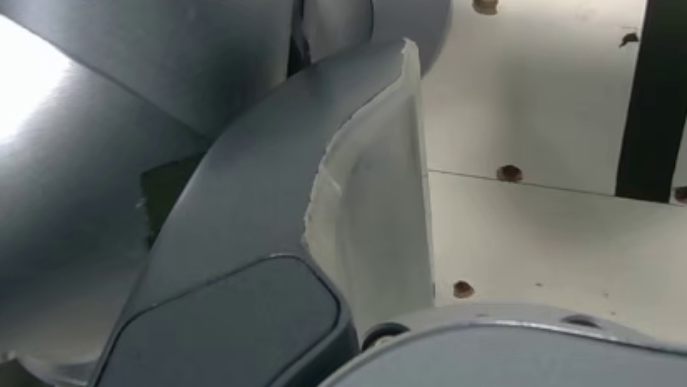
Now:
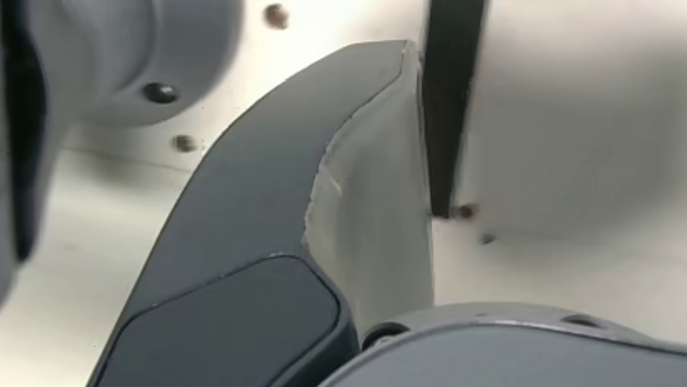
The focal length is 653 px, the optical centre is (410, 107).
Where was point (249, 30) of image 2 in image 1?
[455, 18]
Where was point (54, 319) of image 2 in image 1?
hidden
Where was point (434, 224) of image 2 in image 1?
[646, 208]
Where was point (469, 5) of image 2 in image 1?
out of view
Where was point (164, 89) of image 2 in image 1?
hidden
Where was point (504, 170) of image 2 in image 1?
out of view
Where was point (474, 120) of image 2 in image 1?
out of view
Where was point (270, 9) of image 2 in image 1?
out of view
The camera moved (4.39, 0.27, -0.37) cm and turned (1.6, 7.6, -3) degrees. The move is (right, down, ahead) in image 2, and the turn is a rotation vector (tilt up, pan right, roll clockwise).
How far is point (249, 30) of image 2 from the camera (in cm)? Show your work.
Same point in image 1: (455, 18)
Lens distortion: small
With the camera's turn undone = (455, 18) rotated by (-1.6, -7.6, 3) degrees = (372, 37)
Parallax in x = 372 - 249 = 123 px
Pixels from centre = 372 - 410 = -38 px
Depth = (focal length * move right - pixels from centre * move ahead) / parallax = (653 * 4.39 - (-38) * (-0.37)) / 123 = (2866.67 - 14.06) / 123 = 2852.61 / 123 = 23.2 cm
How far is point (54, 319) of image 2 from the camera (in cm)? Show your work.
Same point in image 1: hidden, so can't triangulate
Estimated depth: about 31.5 cm
